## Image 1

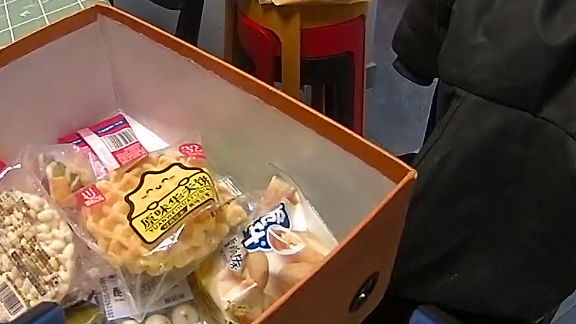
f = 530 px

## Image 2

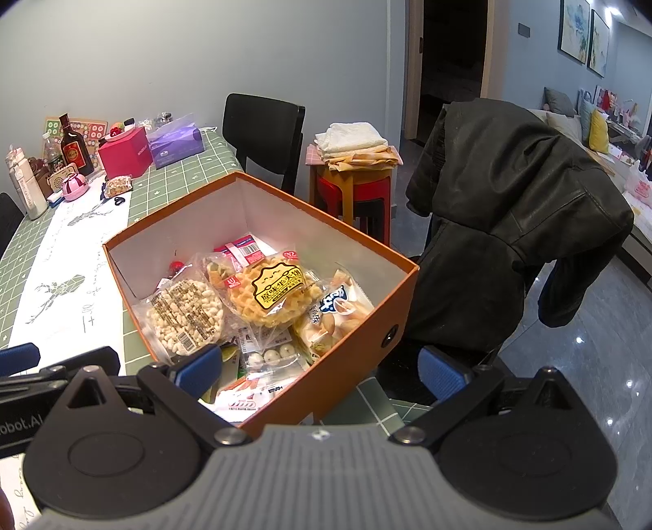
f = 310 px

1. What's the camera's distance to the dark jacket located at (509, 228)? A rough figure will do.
roughly 48 cm
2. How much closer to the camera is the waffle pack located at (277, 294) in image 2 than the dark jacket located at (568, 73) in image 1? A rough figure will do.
19 cm
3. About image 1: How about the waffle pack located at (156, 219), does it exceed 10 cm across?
no
